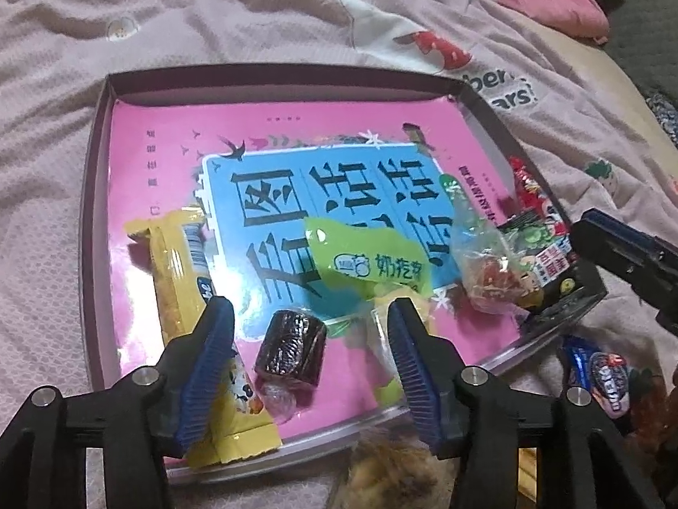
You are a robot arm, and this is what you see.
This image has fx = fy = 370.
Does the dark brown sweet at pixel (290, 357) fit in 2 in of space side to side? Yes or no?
Yes
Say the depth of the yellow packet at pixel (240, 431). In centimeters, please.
12.2 cm
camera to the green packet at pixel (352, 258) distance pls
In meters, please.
0.167 m
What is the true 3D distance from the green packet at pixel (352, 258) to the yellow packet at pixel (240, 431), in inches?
3.6 in
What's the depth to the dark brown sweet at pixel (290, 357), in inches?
5.3 in
